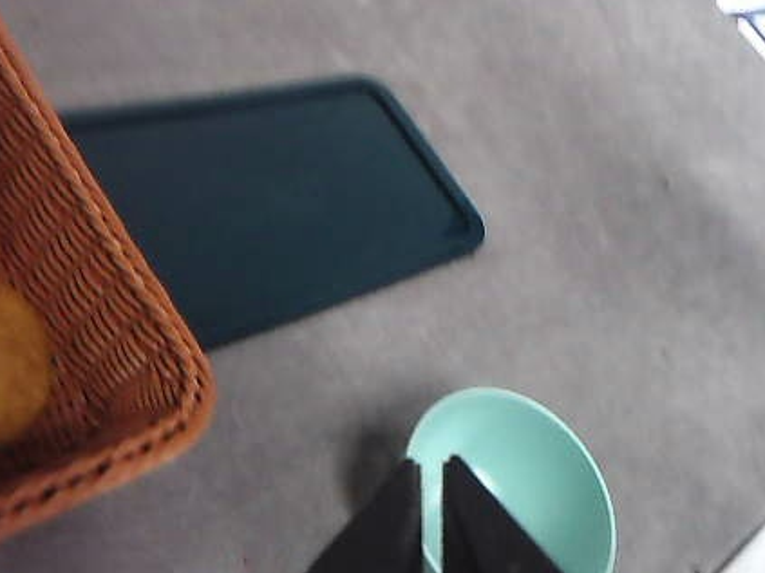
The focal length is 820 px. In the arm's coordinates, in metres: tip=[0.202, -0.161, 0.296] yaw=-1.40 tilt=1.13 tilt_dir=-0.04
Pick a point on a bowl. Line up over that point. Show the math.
Bowl: at (538, 474)
Spot straight below the gripper: below the image
Error right in the image ≈ 0.172 m
Error up in the image ≈ 0.161 m
Image right, in the arm's axes = (cos(yaw), sin(yaw)) = (cos(-1.40), sin(-1.40)) = (0.170, -0.985)
Image up, in the arm's axes = (-sin(yaw), cos(yaw)) = (0.985, 0.170)
Move = error right · image right + error up · image up = 0.172 · (0.170, -0.985) + 0.161 · (0.985, 0.170) = (0.188, -0.142) m
New position = tip + move = (0.202, -0.161) + (0.188, -0.142) = (0.390, -0.303) m
Distance to move = √(0.188² + (-0.142)²) = 0.236 m
Already lined up (within 0.02 m)? 0.236 ≥ 0.02, so no
